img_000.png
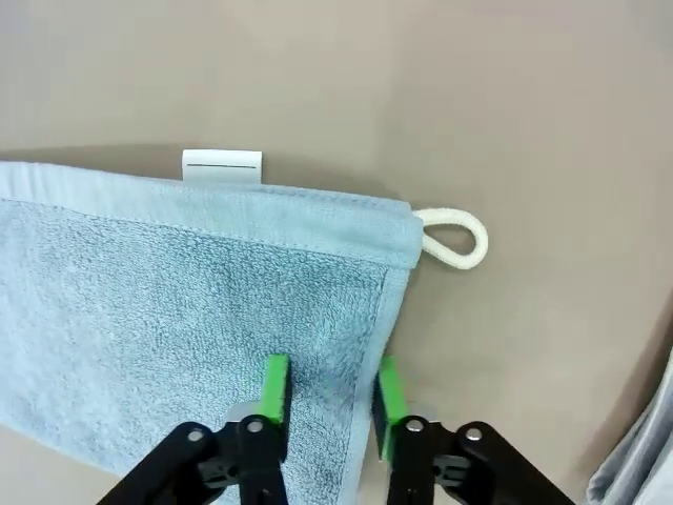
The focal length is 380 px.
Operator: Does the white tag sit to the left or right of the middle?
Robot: left
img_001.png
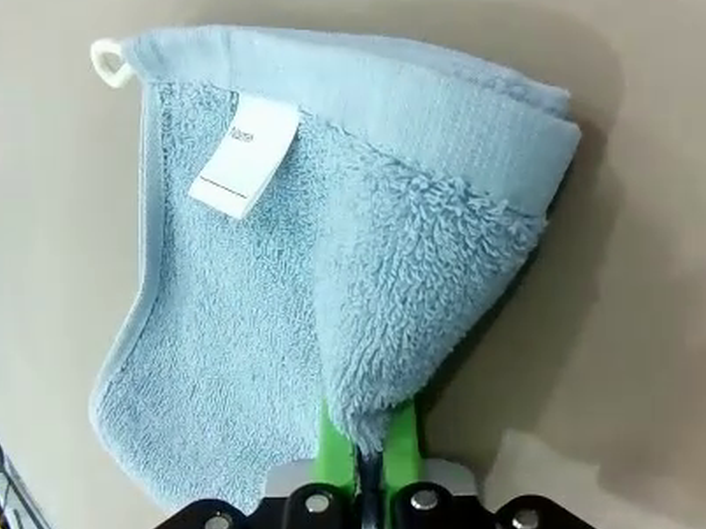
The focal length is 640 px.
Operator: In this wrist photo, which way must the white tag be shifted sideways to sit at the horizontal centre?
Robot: right
